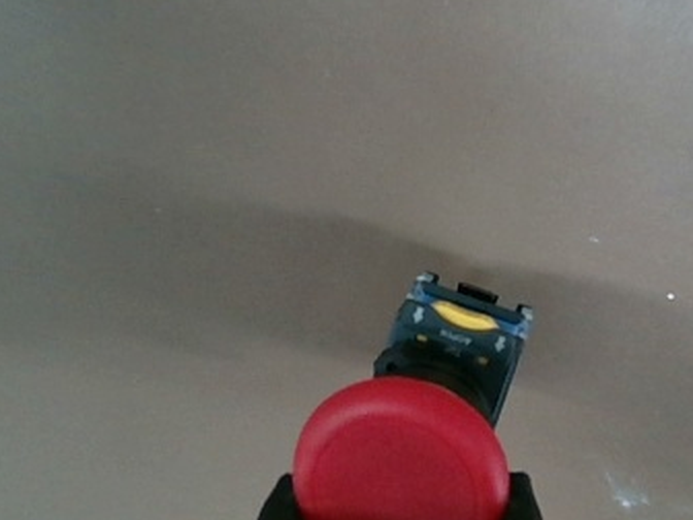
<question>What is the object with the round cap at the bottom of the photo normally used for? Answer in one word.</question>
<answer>Stopping</answer>
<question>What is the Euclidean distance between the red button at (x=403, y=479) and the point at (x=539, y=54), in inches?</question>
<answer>approx 4.6 inches</answer>
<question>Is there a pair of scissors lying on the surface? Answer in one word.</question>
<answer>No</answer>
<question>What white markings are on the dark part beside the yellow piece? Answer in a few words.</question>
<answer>Small white arrows</answer>
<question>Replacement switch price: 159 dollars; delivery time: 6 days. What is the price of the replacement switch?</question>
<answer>The replacement switch costs 159 dollars.</answer>
